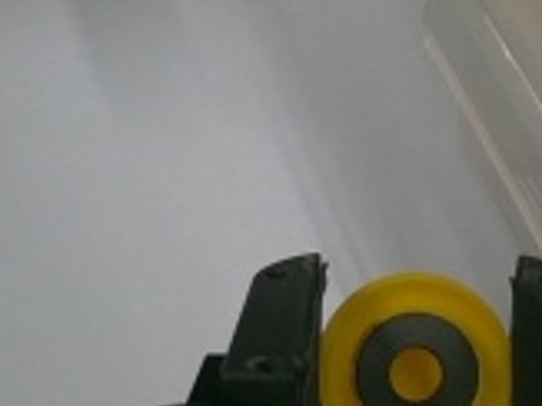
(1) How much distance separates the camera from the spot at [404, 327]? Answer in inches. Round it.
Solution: About 3 inches.
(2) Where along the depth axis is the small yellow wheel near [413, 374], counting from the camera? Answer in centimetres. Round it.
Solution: Roughly 8 centimetres.
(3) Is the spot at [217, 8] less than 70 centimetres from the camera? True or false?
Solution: true
